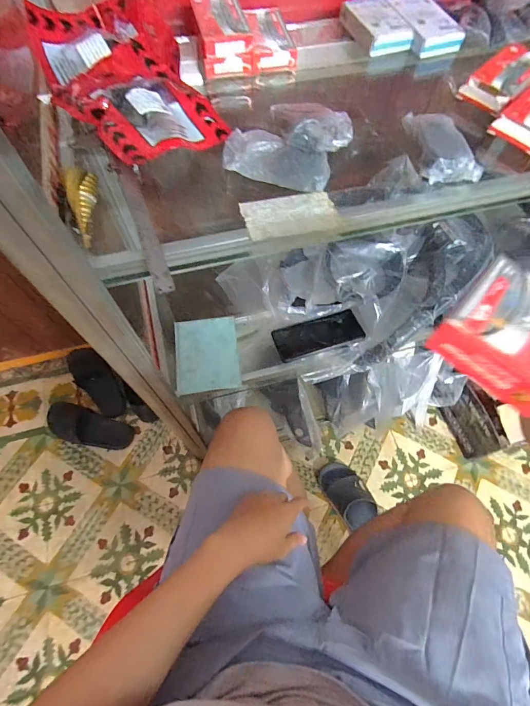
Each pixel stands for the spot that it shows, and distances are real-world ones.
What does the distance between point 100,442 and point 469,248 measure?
3.388 ft

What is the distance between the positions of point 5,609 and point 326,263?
109.8 cm

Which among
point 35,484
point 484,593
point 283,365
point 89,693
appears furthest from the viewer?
point 35,484

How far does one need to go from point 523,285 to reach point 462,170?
8.04 inches

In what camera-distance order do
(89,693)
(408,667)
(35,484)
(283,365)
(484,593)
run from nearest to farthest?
(89,693)
(408,667)
(484,593)
(283,365)
(35,484)

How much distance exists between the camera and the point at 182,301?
1076mm

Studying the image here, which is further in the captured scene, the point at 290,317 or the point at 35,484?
the point at 35,484

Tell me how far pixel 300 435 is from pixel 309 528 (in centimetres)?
42.7

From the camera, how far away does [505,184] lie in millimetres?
380

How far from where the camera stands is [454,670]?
0.403 m

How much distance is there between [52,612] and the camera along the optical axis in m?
0.863

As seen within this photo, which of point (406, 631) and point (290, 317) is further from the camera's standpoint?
point (290, 317)

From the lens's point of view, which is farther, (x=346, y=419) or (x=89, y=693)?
(x=346, y=419)

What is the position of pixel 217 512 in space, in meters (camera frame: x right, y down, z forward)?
(-0.065, 0.219, 0.490)

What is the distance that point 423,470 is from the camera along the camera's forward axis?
1.015 meters

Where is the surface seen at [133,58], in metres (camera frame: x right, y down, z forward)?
(-0.144, -0.325, 0.393)

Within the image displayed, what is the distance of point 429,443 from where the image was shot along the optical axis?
1.055m

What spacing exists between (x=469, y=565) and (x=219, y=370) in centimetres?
48.6

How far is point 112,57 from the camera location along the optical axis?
1.269 ft

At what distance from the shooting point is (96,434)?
3.384 feet

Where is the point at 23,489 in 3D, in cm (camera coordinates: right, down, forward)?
(-66.0, 37.4, 97.5)

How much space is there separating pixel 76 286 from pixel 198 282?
841mm

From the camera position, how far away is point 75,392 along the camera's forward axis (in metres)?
1.081
